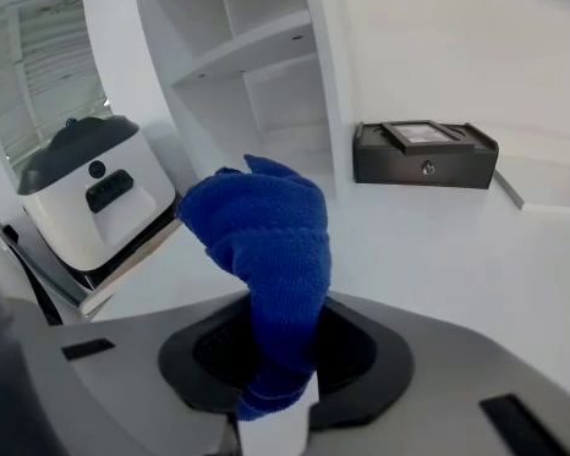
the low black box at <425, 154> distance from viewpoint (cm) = 22.2
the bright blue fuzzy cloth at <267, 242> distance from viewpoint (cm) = 8.2
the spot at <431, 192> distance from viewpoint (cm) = 24.8
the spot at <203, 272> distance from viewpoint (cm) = 26.0
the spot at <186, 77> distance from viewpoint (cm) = 22.0
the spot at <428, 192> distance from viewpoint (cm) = 24.8
